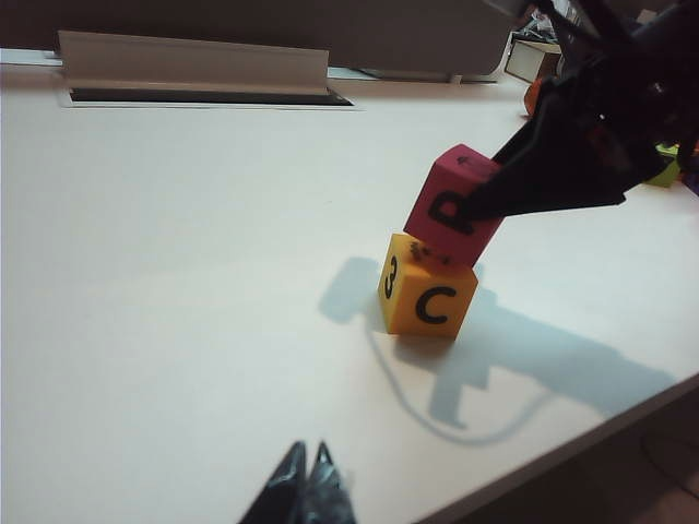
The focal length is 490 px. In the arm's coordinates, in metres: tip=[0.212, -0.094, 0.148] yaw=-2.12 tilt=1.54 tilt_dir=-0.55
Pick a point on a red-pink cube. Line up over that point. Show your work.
Red-pink cube: pixel (454, 206)
Going straight down, the gripper lands: below the picture
Gap right in the picture: about 0.070 m
Gap up in the picture: about 0.213 m
Picture right, in the arm's axes = (cos(yaw), sin(yaw)) = (cos(-2.12), sin(-2.12)) = (-0.522, -0.853)
Picture up, in the arm's axes = (-sin(yaw), cos(yaw)) = (0.853, -0.522)
Move = gap right * picture right + gap up * picture up = 0.070 * (-0.522, -0.853) + 0.213 * (0.853, -0.522) = (0.145, -0.171) m
Goal = tip + move = (0.212, -0.094) + (0.145, -0.171) = (0.357, -0.265) m
Distance to move = sqrt(0.145^2 + (-0.171)^2) = 0.224 m
Lined up to begin with (within 0.02 m)? 0.224 >= 0.02, so no
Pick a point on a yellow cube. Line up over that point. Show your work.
Yellow cube: pixel (427, 298)
Going straight down, the gripper lands: below the picture
Gap right in the picture: about 0.067 m
Gap up in the picture: about 0.205 m
Picture right, in the arm's axes = (cos(yaw), sin(yaw)) = (cos(-2.12), sin(-2.12)) = (-0.522, -0.853)
Picture up, in the arm's axes = (-sin(yaw), cos(yaw)) = (0.853, -0.522)
Move = gap right * picture right + gap up * picture up = 0.067 * (-0.522, -0.853) + 0.205 * (0.853, -0.522) = (0.140, -0.164) m
Goal = tip + move = (0.212, -0.094) + (0.140, -0.164) = (0.352, -0.258) m
Distance to move = sqrt(0.140^2 + (-0.164)^2) = 0.216 m
Lined up to begin with (within 0.02 m)? 0.216 >= 0.02, so no
